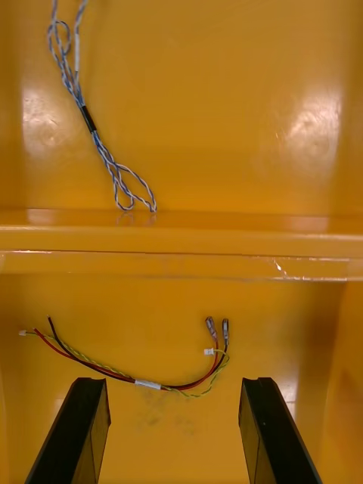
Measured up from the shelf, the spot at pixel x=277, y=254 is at 6.3 centimeters.
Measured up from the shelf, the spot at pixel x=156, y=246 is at 6.5 centimeters.
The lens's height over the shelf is 24.0 centimeters.
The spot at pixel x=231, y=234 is 6.2 centimeters above the shelf.
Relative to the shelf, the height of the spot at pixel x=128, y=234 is 6.4 centimeters.
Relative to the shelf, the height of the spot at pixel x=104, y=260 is 6.6 centimeters.
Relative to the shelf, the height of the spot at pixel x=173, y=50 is 0.0 centimeters.
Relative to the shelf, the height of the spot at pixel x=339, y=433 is 2.1 centimeters.
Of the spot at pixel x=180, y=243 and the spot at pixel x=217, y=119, the spot at pixel x=217, y=119 is lower.
